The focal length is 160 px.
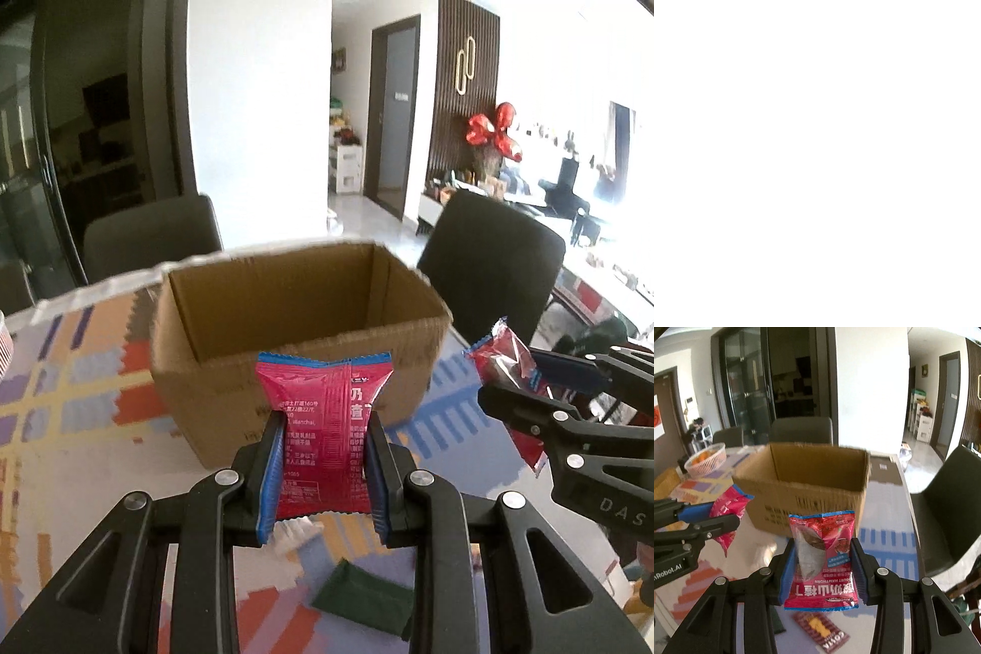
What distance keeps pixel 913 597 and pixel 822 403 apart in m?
1.654

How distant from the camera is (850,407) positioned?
1.184 metres

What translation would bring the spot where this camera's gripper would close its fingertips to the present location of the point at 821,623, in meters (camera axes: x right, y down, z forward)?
(-0.003, 0.156, 0.044)

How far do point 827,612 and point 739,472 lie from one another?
0.292 meters

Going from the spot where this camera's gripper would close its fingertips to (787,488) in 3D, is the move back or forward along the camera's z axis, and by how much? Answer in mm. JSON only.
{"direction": "forward", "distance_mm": 88}

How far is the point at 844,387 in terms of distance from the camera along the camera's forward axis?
1.085 metres

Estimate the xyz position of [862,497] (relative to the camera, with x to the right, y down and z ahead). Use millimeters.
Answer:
(55, 9, 187)

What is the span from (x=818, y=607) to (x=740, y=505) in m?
0.113

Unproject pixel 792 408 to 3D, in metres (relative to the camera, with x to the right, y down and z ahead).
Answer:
(-0.566, -1.856, 3.149)

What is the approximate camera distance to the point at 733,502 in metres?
0.133

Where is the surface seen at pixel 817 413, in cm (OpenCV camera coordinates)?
(-0.2, -85.0, 156.0)

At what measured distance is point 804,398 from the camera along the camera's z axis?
115.13 inches

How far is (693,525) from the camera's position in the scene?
87 mm

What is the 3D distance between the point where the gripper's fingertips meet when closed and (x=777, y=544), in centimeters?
21.4

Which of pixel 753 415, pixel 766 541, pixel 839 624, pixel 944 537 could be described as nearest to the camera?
pixel 839 624

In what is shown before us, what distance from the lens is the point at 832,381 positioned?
1077 millimetres

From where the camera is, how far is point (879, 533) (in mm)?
306

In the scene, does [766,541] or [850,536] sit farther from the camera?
[766,541]

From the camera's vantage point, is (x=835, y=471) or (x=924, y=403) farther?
(x=924, y=403)

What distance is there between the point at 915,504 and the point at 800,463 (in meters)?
0.627

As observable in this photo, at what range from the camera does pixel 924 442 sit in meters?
2.740

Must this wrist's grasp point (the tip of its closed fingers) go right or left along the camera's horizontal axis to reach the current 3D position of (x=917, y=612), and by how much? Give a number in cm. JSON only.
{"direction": "right", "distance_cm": 4.3}

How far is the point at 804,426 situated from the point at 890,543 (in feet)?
2.360

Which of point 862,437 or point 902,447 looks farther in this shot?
point 902,447

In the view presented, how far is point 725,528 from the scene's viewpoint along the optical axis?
0.390 ft

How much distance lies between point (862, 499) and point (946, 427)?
3466 mm

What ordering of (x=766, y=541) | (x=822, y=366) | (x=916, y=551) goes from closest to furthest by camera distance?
1. (x=916, y=551)
2. (x=766, y=541)
3. (x=822, y=366)
